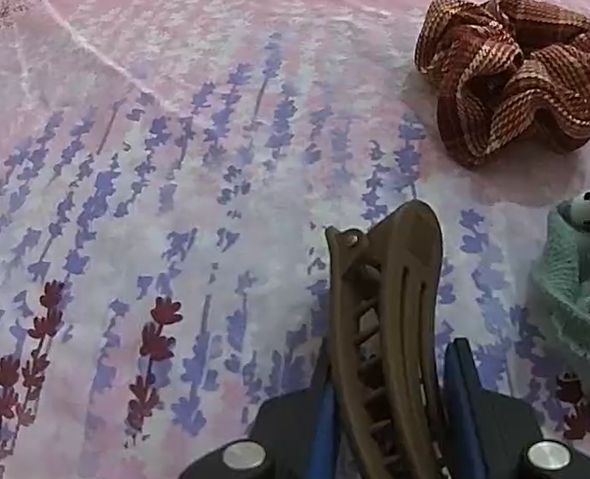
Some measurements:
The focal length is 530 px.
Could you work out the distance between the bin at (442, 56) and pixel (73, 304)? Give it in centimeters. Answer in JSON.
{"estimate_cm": null}
Give a pixel on the pink lavender-print cloth, and its distance along the optical axis in centimeters. Answer in JSON.
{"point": [54, 205], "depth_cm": 17.8}
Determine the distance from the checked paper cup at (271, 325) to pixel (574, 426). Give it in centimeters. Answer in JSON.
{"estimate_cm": null}
